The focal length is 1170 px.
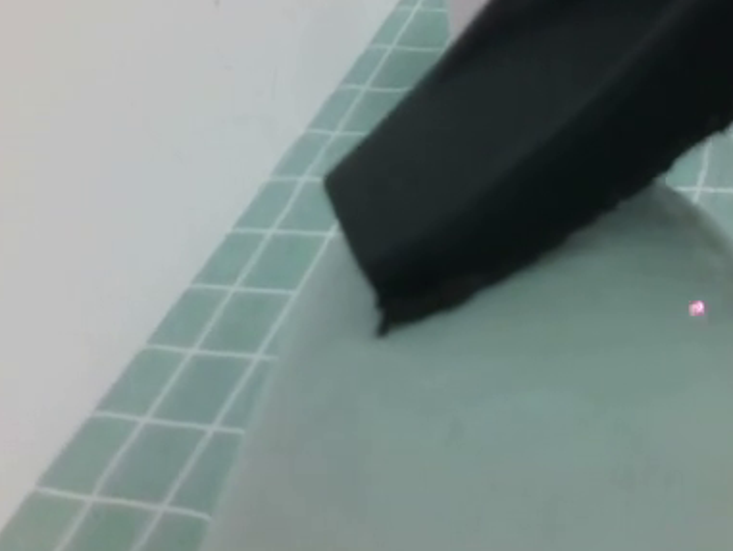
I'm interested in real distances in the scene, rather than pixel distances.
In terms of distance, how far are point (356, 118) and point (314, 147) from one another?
0.103ft

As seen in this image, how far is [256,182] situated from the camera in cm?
66.0

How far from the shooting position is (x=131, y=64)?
0.554 m

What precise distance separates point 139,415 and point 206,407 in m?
0.033

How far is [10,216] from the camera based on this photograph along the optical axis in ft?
1.659

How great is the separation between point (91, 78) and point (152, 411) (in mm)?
155

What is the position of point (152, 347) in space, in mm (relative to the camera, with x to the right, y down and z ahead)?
(-105, 36, 592)

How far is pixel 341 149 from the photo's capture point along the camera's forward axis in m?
0.672

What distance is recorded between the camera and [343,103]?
0.707 meters

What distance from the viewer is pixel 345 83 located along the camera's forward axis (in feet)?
2.372

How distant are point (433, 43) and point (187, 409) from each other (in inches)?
11.72

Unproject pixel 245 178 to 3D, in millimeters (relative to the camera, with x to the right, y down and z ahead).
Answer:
(-66, -54, 650)

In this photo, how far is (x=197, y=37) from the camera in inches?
23.33

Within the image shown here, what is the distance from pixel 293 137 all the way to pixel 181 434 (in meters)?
0.213

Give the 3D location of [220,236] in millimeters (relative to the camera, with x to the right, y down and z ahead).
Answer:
(-78, -21, 637)

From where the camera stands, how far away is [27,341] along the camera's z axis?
1.733 ft

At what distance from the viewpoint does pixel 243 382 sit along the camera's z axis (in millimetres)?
557

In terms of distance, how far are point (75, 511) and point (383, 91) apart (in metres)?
0.308
